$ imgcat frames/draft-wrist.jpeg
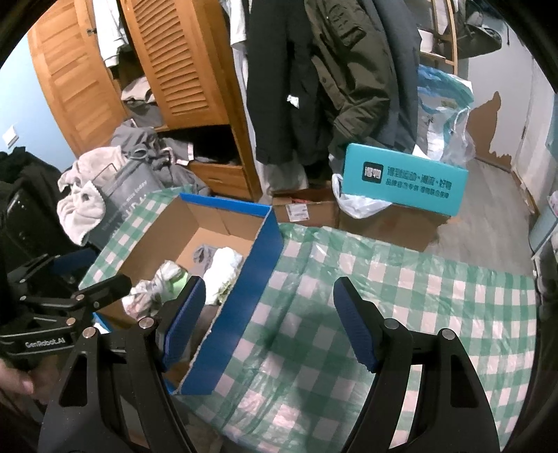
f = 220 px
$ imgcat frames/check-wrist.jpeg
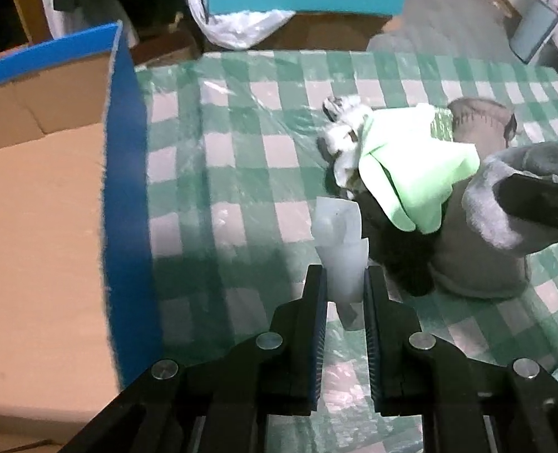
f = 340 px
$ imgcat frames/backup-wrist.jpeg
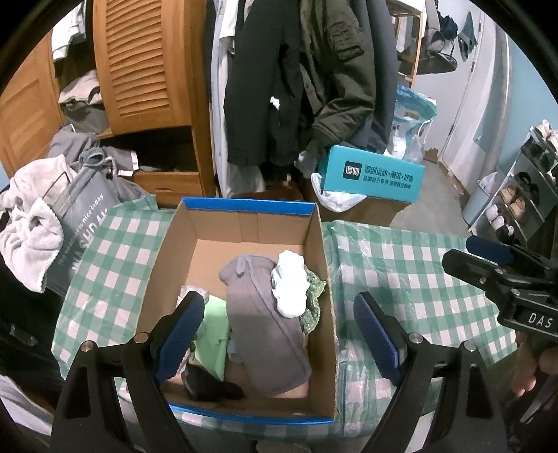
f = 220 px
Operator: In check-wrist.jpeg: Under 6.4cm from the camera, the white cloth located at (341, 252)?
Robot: no
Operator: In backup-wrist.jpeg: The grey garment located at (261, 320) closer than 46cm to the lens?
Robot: yes
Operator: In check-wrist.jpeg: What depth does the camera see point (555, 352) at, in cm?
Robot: 23cm
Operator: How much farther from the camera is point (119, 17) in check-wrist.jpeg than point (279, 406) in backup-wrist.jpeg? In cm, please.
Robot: 41cm
